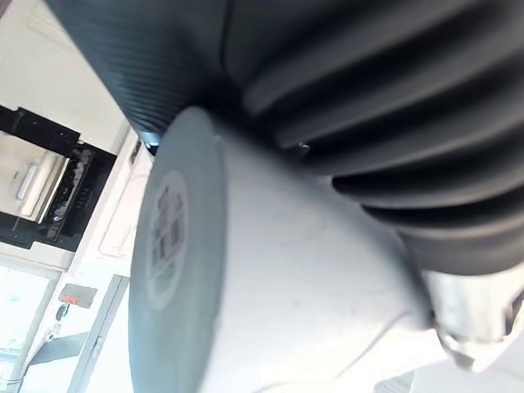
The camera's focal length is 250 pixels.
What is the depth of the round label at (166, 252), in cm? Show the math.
Physical span ≈ 4.2 cm
Edges: (162, 308), (172, 171)
Apparent span = sqrt((172 - 162)^2 + (308 - 171)^2) = 137 px
Distance from the camera = focal length * physical span / apparent span = 250 * 4.2 / 137 = 7.7 cm
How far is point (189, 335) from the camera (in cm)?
6.0
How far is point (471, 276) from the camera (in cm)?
6.7
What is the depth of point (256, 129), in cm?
7.0
